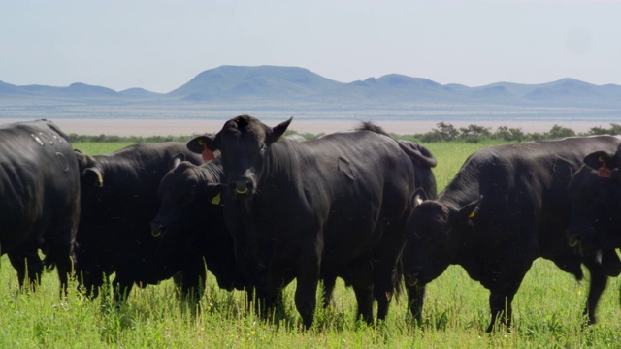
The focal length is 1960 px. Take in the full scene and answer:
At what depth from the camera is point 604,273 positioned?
2003cm

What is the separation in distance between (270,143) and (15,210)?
258 cm

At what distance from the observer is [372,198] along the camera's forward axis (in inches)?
760

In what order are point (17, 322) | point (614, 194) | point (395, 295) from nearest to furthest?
point (17, 322) → point (614, 194) → point (395, 295)

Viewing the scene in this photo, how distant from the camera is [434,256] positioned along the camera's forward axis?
17891 mm

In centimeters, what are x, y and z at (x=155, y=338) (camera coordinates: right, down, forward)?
(-116, 123, 1471)

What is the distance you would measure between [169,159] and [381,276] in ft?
9.57

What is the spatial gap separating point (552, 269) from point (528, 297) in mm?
5487

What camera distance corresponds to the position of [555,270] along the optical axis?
88.3 feet

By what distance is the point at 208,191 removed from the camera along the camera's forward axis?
19.3 meters

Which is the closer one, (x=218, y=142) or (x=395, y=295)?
(x=218, y=142)

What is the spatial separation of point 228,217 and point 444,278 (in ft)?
25.4

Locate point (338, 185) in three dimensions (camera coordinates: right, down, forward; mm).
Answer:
(263, 106, 18641)

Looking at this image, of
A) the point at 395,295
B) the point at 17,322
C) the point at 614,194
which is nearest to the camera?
the point at 17,322

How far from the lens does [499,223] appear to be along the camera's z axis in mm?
18609

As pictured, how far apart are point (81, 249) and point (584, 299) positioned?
216 inches

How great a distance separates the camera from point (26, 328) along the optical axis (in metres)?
15.0

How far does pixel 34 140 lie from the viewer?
19.4m

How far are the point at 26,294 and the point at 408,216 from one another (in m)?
3.85

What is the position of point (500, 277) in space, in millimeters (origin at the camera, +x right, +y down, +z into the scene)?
(1806, 984, 18687)

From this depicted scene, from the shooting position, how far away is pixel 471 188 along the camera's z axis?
18.7 meters

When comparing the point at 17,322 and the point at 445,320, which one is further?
the point at 445,320

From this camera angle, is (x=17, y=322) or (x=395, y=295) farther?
(x=395, y=295)
